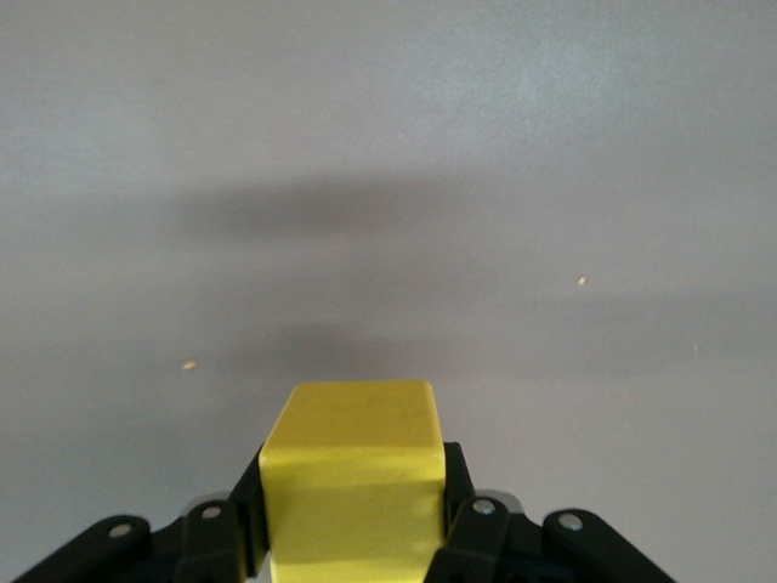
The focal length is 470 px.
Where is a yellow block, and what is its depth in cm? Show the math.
Position in the image: (352, 460)
Endpoints: (262, 481), (443, 481)
Size in the image = 443 - 262 = 181 px
Actual size: about 4.9 cm
Distance from the camera = focal length * actual size / size in the image = 470 * 4.9 / 181 = 12.7 cm
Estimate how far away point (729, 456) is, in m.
0.299
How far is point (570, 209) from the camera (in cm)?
25.9
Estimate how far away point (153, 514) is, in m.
0.344
